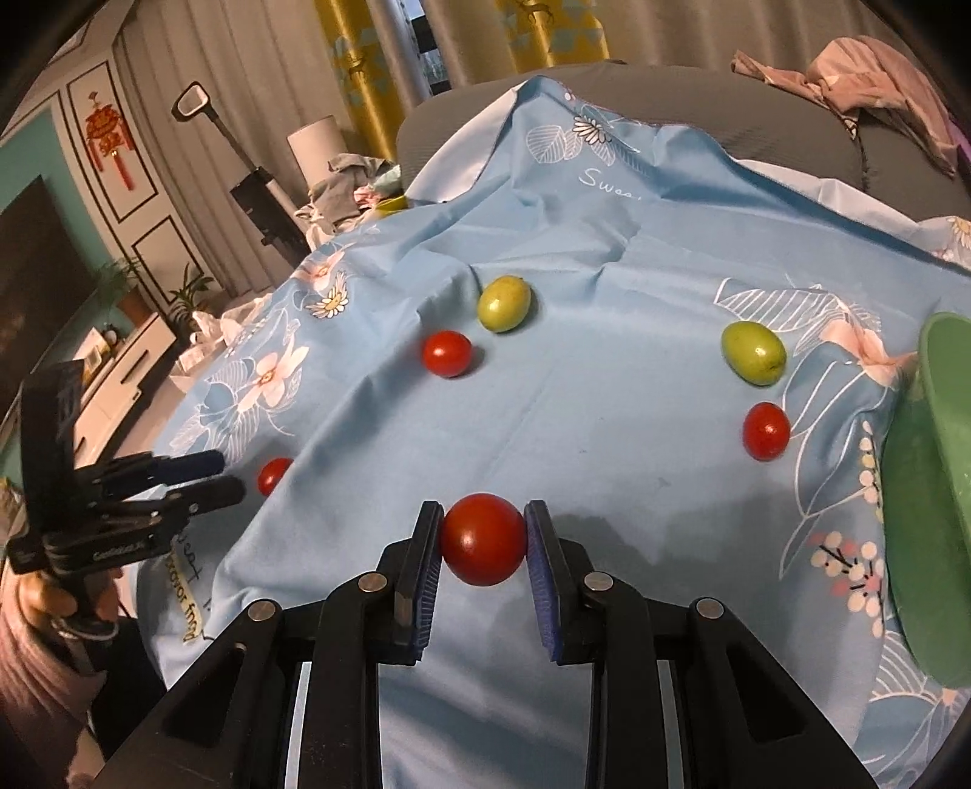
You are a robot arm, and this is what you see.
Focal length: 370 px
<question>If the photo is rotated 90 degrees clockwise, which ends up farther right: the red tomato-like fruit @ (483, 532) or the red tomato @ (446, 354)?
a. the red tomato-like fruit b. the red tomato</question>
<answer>b</answer>
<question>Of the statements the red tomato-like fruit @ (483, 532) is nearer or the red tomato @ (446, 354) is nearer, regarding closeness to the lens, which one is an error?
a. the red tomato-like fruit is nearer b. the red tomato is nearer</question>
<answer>b</answer>
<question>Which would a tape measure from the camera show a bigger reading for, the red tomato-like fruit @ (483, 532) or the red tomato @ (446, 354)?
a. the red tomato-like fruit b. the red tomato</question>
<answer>b</answer>
